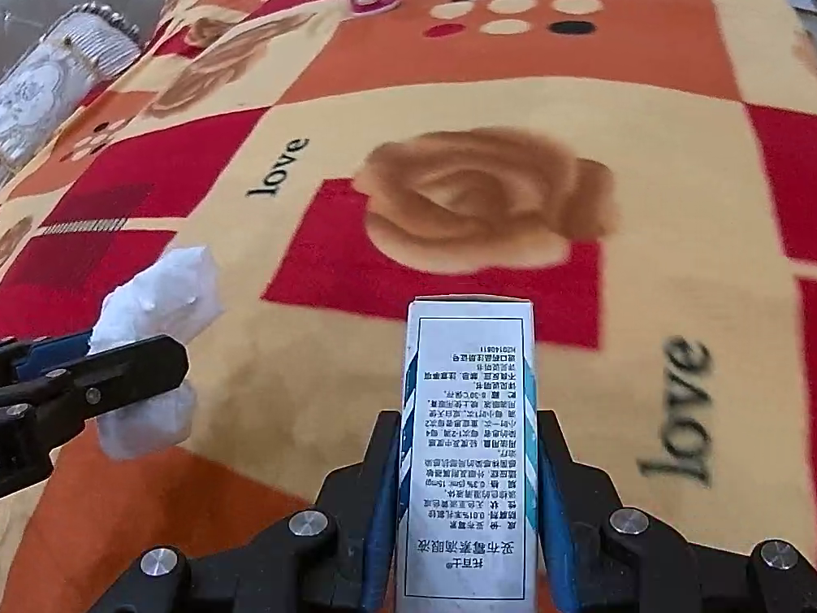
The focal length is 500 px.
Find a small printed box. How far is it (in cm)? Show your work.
Pixel: (467, 456)
Opposite edges: (399, 464), (538, 467)
Size in pixels = √((538 − 399)² + (467 − 464)²) = 139 px
Actual size ≈ 2.7 cm
Distance from the camera = focal length × actual size ÷ size in pixels = 500 × 2.7 ÷ 139 = 9.7 cm
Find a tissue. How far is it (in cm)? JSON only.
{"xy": [161, 293], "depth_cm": 15.3}
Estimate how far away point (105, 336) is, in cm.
14.3
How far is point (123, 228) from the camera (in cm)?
31.1
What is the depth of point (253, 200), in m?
0.28
